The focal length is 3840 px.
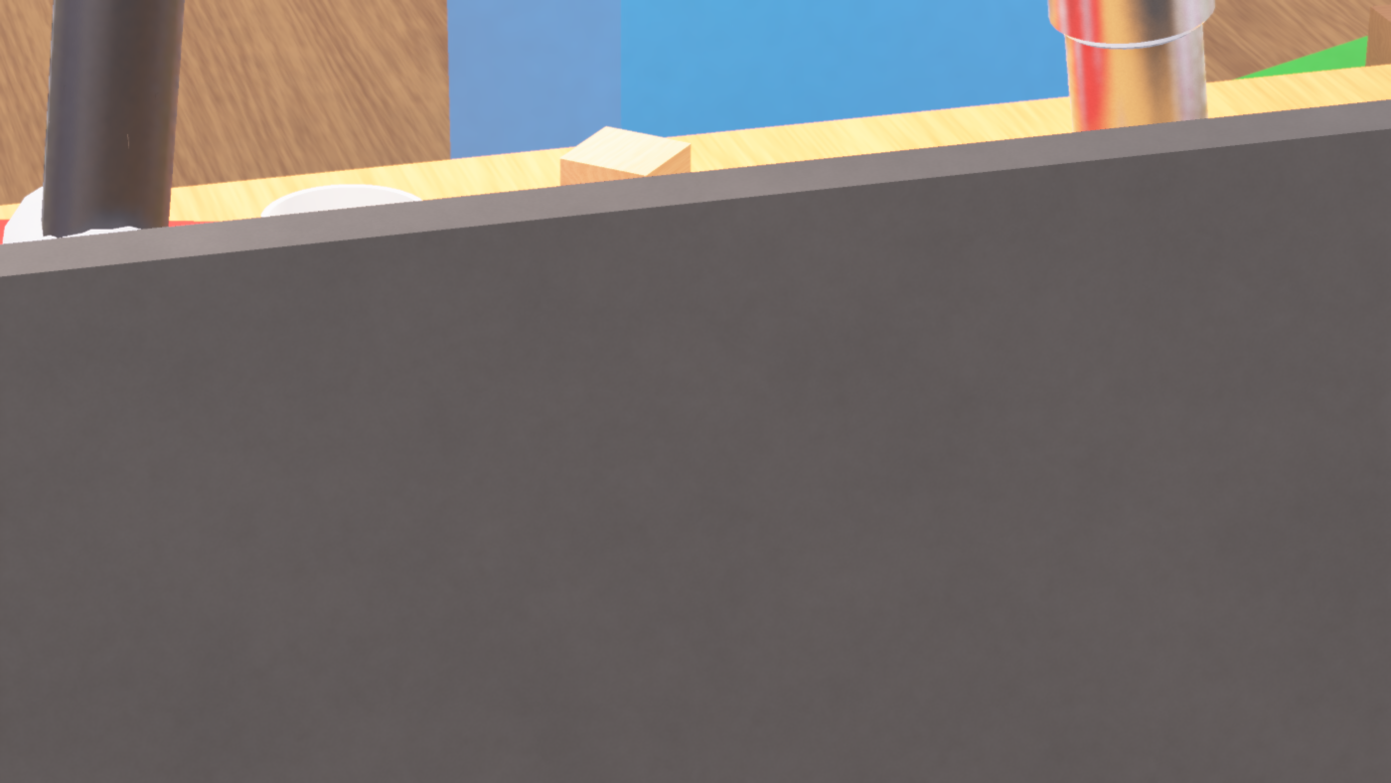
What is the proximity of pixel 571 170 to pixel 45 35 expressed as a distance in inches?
112.62

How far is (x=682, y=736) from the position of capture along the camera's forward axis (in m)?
1.032

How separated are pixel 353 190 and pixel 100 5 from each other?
0.430 meters

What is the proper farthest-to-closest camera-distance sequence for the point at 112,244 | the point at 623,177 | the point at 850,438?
1. the point at 623,177
2. the point at 850,438
3. the point at 112,244

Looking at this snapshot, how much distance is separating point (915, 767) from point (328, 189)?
792 mm

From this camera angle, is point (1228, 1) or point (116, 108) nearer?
point (116, 108)

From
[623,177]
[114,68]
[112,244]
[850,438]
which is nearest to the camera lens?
[112,244]

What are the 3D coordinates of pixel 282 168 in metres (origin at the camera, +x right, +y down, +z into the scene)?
(-0.458, -0.248, 4.266)

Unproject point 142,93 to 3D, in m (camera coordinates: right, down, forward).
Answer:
(-0.199, -0.107, 1.383)

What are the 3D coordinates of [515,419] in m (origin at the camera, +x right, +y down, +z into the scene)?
(-0.046, 0.007, 0.977)

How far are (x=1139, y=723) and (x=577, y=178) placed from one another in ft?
2.855

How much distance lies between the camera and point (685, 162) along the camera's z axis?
191.8 cm

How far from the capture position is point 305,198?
178.5 centimetres

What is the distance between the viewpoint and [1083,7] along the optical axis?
1.526 m

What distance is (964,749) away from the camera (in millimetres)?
1060

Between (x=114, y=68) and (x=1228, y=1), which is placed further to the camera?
(x=1228, y=1)

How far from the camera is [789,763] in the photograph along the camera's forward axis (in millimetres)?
1045

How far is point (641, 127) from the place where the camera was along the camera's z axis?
3.385 meters

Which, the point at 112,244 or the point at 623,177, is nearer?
the point at 112,244

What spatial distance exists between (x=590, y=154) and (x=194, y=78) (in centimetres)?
267.8

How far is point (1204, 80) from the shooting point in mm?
1561

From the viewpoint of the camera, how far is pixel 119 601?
3.172 feet

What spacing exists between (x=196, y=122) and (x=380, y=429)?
3.472 meters
